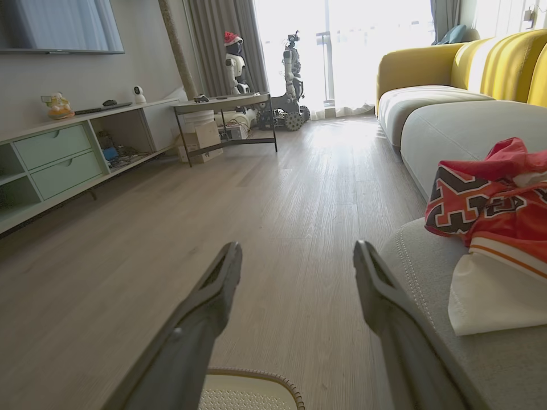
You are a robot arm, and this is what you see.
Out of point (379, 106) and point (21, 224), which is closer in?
Point (21, 224)
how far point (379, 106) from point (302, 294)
About 2.325 meters
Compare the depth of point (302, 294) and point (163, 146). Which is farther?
Point (163, 146)
